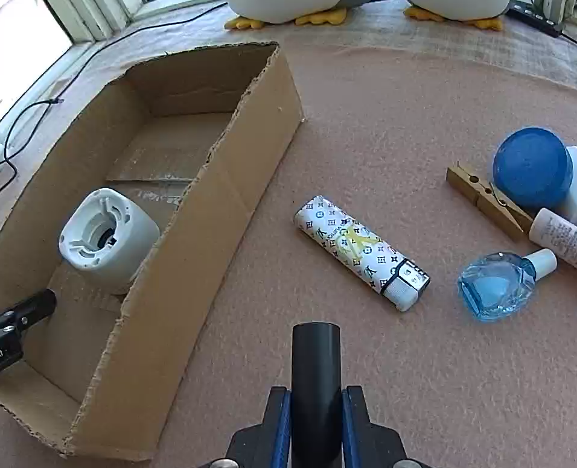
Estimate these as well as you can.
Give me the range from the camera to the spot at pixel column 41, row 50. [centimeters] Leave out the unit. 53.2
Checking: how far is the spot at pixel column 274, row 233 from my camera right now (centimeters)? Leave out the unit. 21.8
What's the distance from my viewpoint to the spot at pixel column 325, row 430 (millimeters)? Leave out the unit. 100
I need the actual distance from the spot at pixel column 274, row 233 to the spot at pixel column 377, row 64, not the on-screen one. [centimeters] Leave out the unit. 18.6
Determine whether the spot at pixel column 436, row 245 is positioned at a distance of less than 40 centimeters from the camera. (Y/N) Y
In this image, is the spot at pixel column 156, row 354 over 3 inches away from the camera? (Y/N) Y
